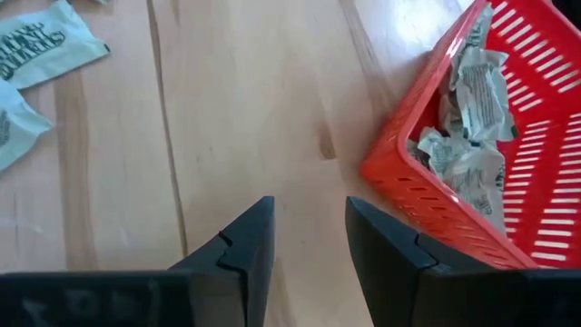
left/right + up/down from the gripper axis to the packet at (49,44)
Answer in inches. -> To line the gripper up with the packet at (49,44) in its own frame, it should move 4.6 in to the left and 2.3 in up.
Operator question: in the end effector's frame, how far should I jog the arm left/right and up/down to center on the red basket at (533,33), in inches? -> Move 5.5 in to the right and 2.6 in up.
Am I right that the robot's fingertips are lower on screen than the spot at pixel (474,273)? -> No.
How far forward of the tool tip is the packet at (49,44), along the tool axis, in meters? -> Close to 0.043 m.
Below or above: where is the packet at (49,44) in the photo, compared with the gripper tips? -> The packet at (49,44) appears above the gripper tips in the photo.
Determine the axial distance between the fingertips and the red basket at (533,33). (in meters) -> 0.102 m ahead.
